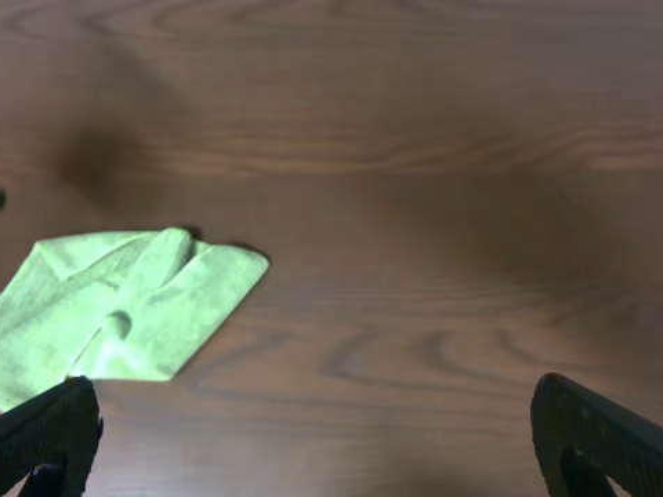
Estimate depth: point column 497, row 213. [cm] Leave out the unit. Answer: 49.9
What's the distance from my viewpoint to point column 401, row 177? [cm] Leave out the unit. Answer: 51.2
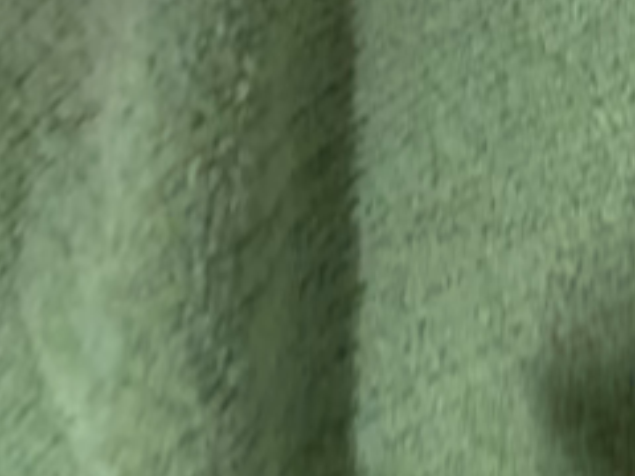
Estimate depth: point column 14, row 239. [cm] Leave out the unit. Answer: 15.1
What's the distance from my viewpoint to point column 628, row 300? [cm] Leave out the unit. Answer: 12.9
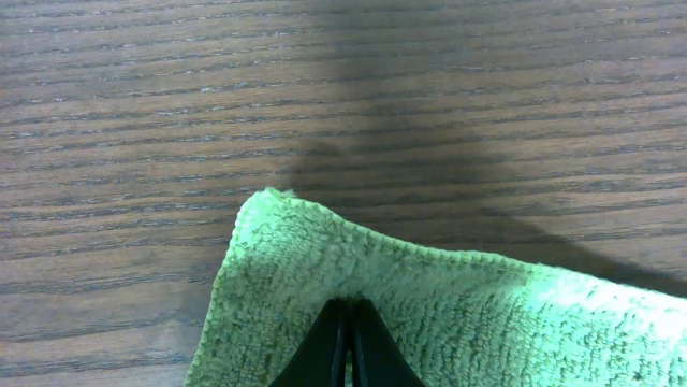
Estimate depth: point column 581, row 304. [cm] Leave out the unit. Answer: 9.4
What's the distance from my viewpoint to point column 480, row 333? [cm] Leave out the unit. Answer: 9.4
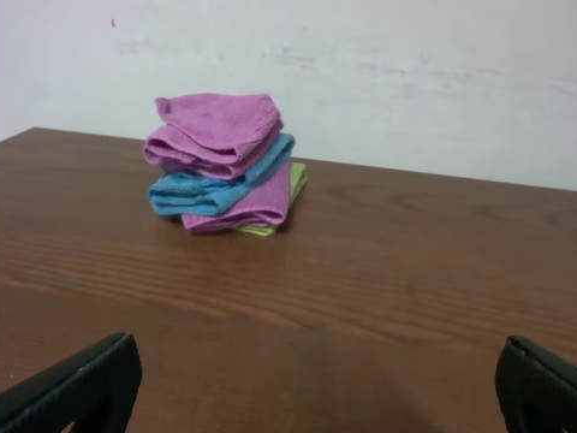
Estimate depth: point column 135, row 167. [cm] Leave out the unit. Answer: 58.3
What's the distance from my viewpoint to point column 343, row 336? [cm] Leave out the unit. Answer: 31.7
